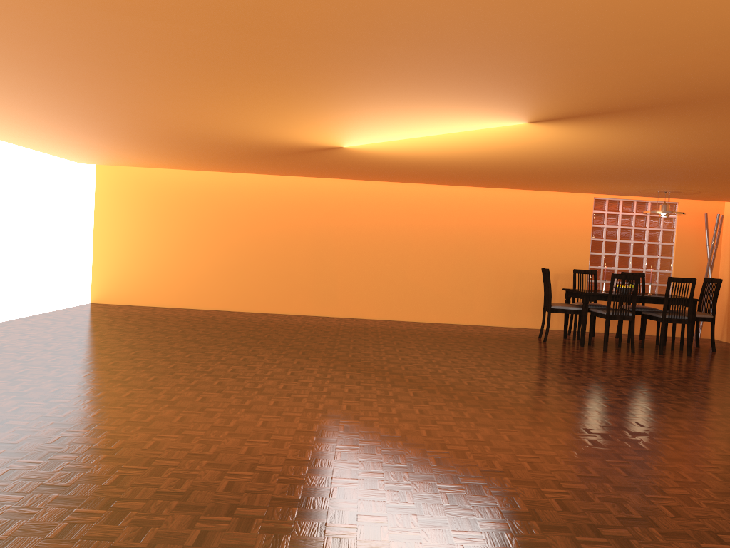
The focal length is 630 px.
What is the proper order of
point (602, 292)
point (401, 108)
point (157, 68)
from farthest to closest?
point (602, 292), point (401, 108), point (157, 68)

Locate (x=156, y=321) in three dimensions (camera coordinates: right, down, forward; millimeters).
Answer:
(-2224, 506, 6742)

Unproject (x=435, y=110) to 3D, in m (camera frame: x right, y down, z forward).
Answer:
(0.40, -0.92, 3.54)

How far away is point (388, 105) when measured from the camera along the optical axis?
3.50 m

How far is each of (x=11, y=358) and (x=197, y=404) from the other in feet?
5.97

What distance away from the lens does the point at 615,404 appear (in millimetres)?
4104

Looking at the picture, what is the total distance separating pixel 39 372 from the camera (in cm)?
406

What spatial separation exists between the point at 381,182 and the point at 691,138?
4498 mm

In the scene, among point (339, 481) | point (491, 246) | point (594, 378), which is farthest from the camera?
point (491, 246)

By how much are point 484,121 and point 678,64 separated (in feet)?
4.58

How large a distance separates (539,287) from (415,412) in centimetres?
490

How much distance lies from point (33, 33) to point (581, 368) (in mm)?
4612

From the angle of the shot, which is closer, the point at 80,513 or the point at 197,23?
the point at 80,513

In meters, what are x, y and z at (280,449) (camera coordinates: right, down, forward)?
(-0.38, 0.79, 2.85)

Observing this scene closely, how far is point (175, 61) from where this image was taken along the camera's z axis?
9.36ft

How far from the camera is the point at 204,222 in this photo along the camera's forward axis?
802 cm

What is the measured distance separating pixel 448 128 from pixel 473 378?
1839 millimetres

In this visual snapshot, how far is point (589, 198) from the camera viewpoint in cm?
803

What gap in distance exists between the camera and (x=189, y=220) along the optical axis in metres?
8.02

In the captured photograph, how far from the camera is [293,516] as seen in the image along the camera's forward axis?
2.16 meters

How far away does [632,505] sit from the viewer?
2.43 metres

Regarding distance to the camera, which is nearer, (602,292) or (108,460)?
(108,460)

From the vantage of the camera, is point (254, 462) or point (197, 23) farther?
point (254, 462)
